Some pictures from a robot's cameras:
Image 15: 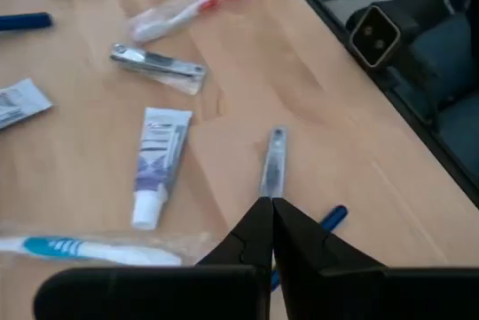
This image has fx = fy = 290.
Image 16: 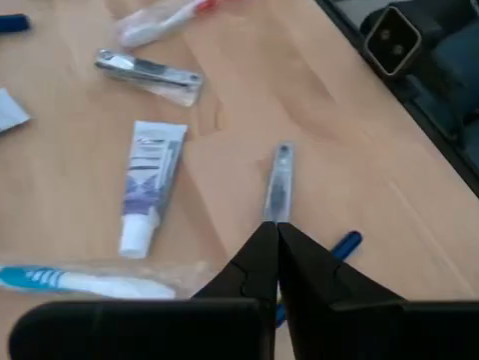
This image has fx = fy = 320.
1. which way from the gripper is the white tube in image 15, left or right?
Left.
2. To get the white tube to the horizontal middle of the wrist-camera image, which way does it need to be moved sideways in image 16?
Right.
